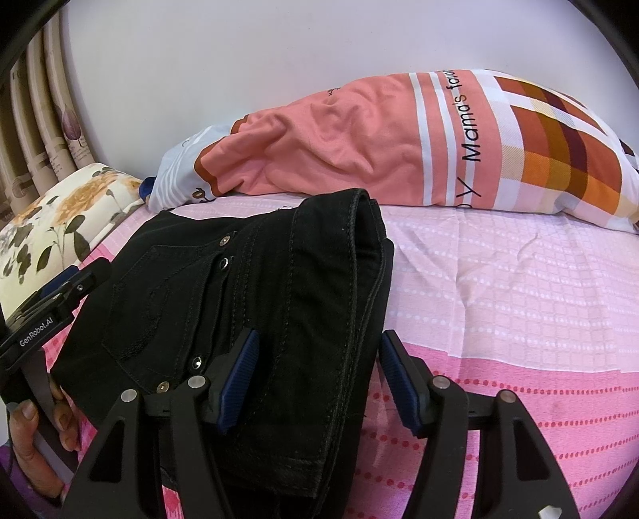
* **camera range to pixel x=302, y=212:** 12 cm
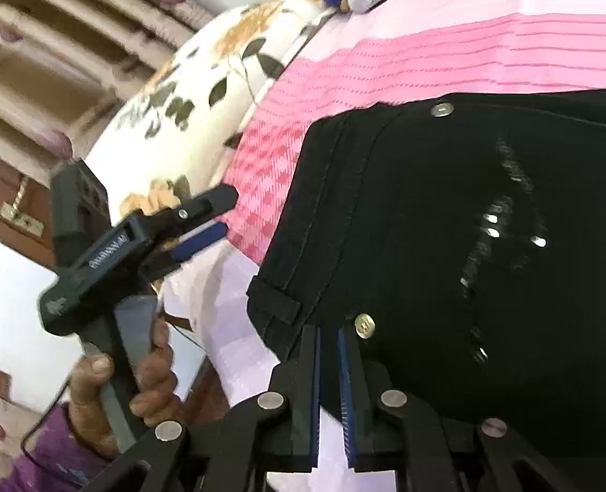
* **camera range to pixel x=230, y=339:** 30 cm
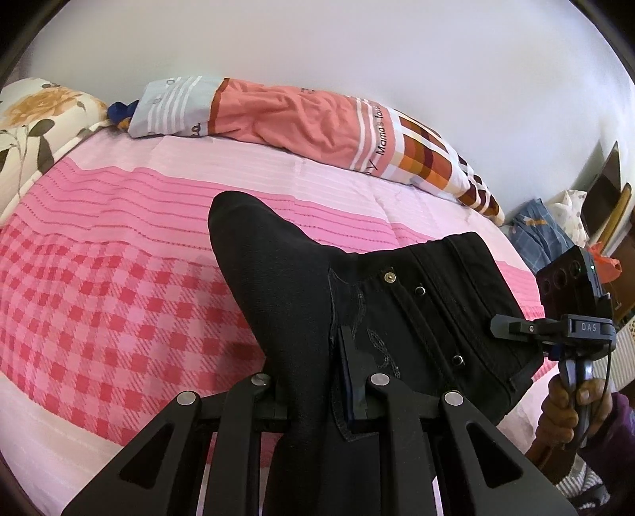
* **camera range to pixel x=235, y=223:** 14 cm
